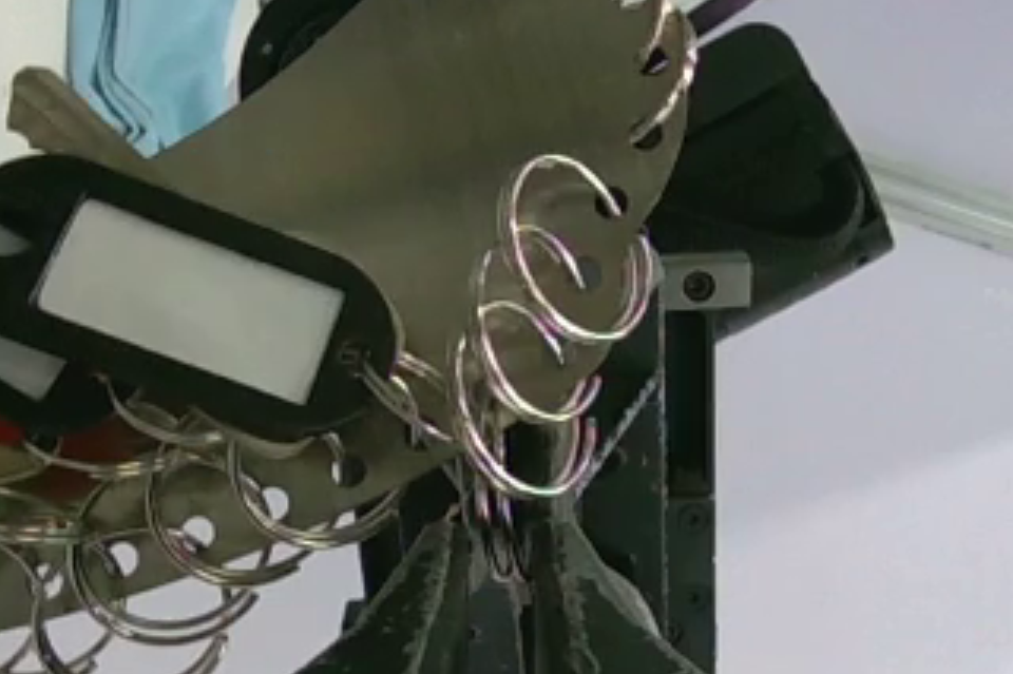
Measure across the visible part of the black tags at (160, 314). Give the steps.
Real span ≈ 2.2 cm
Edges: (134, 383), (203, 202)
Span in pixels = √((203 − 134)² + (383 − 202)²) = 194 px
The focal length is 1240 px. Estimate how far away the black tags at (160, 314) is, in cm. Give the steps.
Distance from the camera = focal length × real span / span in pixels = 1240 × 2.2 / 194 = 14.1 cm
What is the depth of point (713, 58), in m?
0.307
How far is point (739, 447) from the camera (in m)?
0.924
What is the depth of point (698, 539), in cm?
23.8
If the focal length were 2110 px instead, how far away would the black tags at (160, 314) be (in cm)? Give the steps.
Distance from the camera = focal length × real span / span in pixels = 2110 × 2.2 / 194 = 23.9 cm
